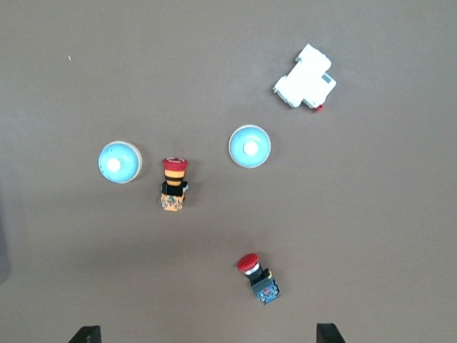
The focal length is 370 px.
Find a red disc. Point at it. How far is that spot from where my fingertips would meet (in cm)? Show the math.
Where the fingertips would meet: pixel (208, 331), depth ≈ 16.4 cm
Red disc: pixel (248, 262), depth ≈ 57.4 cm
Ahead = object depth − fingertip depth = 57.4 − 16.4 = 41.0 cm
Right of the fingertips ≈ 3.5 cm
Down from the fingertips ≈ 4.1 cm
Straight-line distance = √(ahead² + right² + down²) = √(41.0² + 3.5² + 4.1²) = 41.4 cm
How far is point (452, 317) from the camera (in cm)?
61.6
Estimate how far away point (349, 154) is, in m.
0.562
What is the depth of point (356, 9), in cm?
51.9
